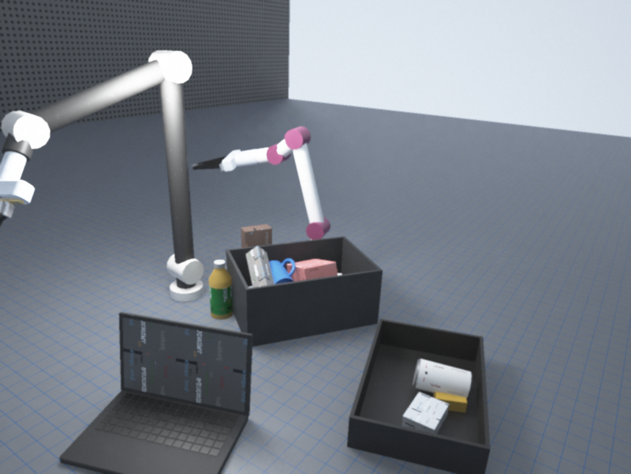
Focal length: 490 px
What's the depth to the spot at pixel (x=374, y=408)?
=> I'd say 1.07 m.
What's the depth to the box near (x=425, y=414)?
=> I'd say 1.02 m.
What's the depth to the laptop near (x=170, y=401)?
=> I'd say 1.05 m.
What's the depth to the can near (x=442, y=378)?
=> I'd say 1.08 m.
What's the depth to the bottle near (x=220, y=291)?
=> I'd say 1.36 m.
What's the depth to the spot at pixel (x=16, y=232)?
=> I'd say 1.94 m.
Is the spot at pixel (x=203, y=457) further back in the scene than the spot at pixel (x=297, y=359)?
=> No
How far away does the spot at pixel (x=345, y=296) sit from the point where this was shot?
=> Roughly 1.32 m.
